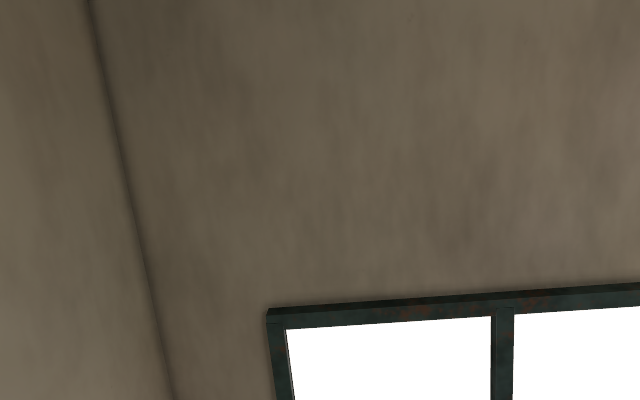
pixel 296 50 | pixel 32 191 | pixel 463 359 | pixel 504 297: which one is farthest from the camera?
pixel 463 359

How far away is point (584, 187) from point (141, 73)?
3.509 ft

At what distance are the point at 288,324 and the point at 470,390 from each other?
52.3 centimetres

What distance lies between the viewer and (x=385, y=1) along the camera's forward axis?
0.679 meters

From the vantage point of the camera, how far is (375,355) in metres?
0.832

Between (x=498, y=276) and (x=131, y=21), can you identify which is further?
(x=498, y=276)

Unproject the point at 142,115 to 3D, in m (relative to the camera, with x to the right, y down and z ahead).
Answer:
(-0.422, -0.201, 0.746)

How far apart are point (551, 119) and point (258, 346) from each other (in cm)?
91.5

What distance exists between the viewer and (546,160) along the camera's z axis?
0.731 m

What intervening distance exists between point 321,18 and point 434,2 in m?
0.245

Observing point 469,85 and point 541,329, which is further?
point 541,329

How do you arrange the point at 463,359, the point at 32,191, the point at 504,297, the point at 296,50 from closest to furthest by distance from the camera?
the point at 32,191
the point at 296,50
the point at 504,297
the point at 463,359

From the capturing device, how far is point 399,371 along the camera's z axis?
2.751 feet

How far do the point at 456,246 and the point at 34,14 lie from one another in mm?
991

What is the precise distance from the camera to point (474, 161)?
0.738 meters

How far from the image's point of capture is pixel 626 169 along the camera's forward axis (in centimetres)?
72.8

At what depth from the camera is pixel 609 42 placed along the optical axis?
0.679 meters

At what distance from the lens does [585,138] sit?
718 mm

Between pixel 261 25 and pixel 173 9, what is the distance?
19.9cm

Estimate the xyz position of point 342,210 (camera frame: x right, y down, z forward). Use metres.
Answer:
(0.055, 0.026, 0.772)

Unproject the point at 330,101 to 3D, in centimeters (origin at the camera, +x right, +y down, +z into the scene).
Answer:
(2.4, -22.7, 72.4)

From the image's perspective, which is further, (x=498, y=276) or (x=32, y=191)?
(x=498, y=276)

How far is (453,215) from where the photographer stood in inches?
30.08
